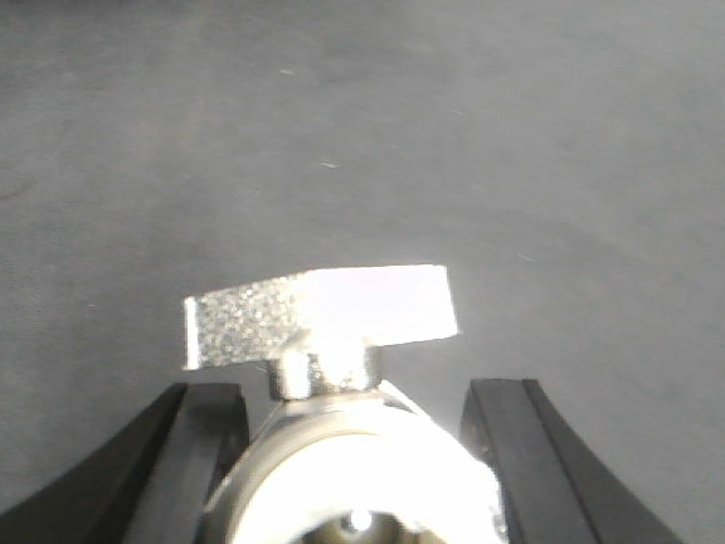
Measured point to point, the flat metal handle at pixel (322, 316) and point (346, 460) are 2.7 cm apart.
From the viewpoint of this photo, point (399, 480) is 8.4 cm away.
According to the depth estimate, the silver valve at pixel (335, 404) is 9.9 cm from the camera.
